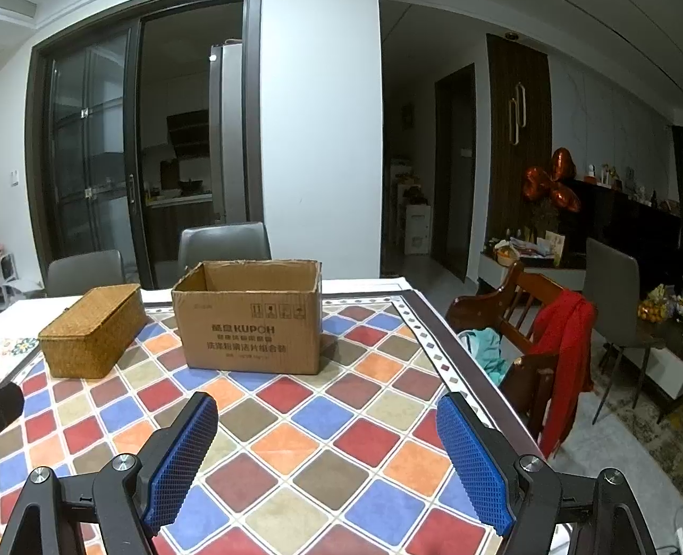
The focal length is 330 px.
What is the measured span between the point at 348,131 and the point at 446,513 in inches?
61.95

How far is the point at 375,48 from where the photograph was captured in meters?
1.367

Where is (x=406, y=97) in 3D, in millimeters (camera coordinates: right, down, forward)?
(874, -2382, 3814)

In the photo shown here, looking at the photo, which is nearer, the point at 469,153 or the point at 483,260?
the point at 483,260

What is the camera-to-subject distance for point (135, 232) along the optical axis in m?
1.600

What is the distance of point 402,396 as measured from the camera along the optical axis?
1.545 ft

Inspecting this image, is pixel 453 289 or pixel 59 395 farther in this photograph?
pixel 453 289

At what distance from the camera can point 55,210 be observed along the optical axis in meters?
1.484

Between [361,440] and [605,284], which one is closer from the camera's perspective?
[361,440]

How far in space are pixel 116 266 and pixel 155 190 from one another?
10.389ft

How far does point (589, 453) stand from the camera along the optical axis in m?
1.011

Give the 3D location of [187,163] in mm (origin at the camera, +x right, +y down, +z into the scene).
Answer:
(-1839, -1420, 3515)

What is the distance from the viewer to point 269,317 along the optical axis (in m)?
0.478

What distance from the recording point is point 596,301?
120.5 centimetres

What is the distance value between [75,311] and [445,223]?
3.519 m

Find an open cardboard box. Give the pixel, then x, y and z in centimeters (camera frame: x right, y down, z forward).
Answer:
(250, 321), at (-13.7, 6.6, 48.1)

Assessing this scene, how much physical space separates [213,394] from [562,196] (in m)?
2.771

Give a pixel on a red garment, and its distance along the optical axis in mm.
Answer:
(555, 341), 658 mm

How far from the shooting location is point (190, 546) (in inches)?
8.65
